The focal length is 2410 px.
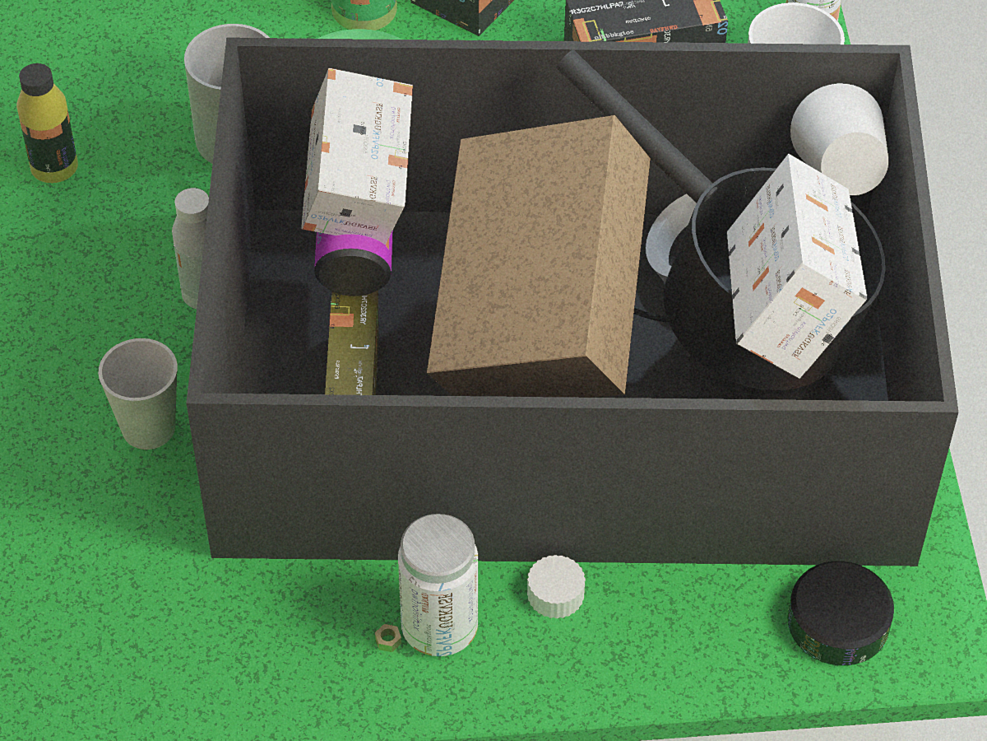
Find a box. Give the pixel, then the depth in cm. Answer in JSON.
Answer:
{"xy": [794, 267], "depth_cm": 185.4}

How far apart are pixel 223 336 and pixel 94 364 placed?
19.7 centimetres

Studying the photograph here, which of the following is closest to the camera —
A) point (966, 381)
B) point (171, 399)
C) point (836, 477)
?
point (836, 477)

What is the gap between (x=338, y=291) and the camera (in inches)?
82.34

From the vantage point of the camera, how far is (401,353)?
7.137ft

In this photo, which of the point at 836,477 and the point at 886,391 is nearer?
the point at 836,477

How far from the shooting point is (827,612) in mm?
1974

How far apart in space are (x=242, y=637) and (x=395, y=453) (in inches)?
8.55

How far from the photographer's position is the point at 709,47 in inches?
83.01

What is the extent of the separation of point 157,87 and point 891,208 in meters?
0.74

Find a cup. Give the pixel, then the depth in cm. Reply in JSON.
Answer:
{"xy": [141, 390], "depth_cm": 212.2}

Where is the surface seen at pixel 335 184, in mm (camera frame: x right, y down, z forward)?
(-132, -155, 2007)

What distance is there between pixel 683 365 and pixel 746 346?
0.28 metres

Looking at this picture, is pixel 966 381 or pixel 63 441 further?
pixel 966 381

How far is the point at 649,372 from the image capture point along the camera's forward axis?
7.099 ft

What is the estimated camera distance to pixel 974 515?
9.518 ft

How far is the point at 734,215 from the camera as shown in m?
2.11

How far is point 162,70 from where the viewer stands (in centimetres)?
239.4

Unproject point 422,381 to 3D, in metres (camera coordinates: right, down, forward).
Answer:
(-0.064, 0.010, 2.156)
